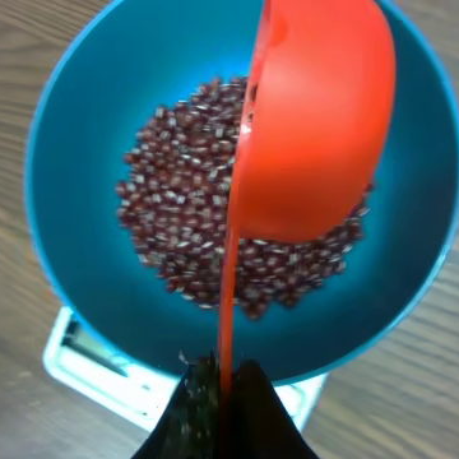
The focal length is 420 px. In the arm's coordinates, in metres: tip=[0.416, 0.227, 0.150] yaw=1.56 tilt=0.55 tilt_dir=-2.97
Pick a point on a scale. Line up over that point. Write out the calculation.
Scale: pixel (88, 365)
Where the gripper would land: (260, 326)
Error right in the picture ≈ -0.105 m
Error up in the picture ≈ -0.030 m
Picture right, in the arm's axes = (cos(yaw), sin(yaw)) = (cos(1.56), sin(1.56)) = (0.011, 1.000)
Picture up, in the arm's axes = (-sin(yaw), cos(yaw)) = (-1.000, 0.011)
Move = error right × picture right + error up × picture up = -0.105 × (0.011, 1.000) + (-0.030) × (-1.000, 0.011) = (0.029, -0.105) m
Goal = tip + move = (0.416, 0.227) + (0.029, -0.105) = (0.445, 0.122) m
Length of the move = √(0.029² + (-0.105)²) = 0.109 m
Lined up before moving (within 0.02 m)? 0.109 ≥ 0.02, so no
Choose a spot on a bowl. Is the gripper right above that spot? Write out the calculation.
Bowl: pixel (156, 45)
Where the gripper would land: (260, 326)
Error right in the picture ≈ -0.048 m
Error up in the picture ≈ 0.129 m
Picture right, in the arm's axes = (cos(yaw), sin(yaw)) = (cos(1.56), sin(1.56)) = (0.011, 1.000)
Picture up, in the arm's axes = (-sin(yaw), cos(yaw)) = (-1.000, 0.011)
Move = error right × picture right + error up × picture up = -0.048 × (0.011, 1.000) + 0.129 × (-1.000, 0.011) = (-0.130, -0.047) m
Goal = tip + move = (0.416, 0.227) + (-0.130, -0.047) = (0.286, 0.180) m
Length of the move = √((-0.130)² + (-0.047)²) = 0.138 m
Lined up (within 0.02 m)? 0.138 ≥ 0.02, so no
